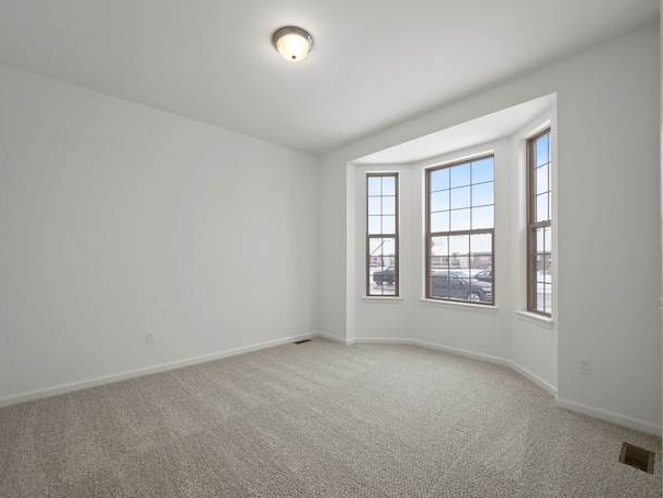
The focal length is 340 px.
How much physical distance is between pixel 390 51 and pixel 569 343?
2.82m

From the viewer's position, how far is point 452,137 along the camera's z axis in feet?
13.0

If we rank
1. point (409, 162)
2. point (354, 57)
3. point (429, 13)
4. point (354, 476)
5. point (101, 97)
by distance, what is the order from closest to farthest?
point (354, 476) → point (429, 13) → point (354, 57) → point (101, 97) → point (409, 162)

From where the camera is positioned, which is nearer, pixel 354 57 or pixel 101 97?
pixel 354 57

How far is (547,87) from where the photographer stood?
9.69 feet

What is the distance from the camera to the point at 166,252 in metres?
3.83

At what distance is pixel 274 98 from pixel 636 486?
405cm

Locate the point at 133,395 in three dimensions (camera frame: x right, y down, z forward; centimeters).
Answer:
(-182, 134, 311)

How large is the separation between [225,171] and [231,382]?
2.53 meters

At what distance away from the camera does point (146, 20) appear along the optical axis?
2.41 metres

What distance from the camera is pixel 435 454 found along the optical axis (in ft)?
7.26

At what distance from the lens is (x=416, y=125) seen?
13.1ft

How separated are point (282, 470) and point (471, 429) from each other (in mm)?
1413

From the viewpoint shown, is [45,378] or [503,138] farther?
[503,138]

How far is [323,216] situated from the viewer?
5343mm

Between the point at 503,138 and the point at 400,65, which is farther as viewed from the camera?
the point at 503,138

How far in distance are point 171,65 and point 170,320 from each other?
2.61m

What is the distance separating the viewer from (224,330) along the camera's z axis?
4.29 m

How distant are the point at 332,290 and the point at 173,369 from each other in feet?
7.71

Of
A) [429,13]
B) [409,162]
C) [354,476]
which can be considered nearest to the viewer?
[354,476]

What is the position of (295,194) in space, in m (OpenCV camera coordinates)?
(-0.55, -0.82, 5.15)

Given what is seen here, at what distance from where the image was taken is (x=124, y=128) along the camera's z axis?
11.7 ft

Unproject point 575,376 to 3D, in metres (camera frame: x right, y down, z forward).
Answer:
(2.00, 1.05, 2.80)
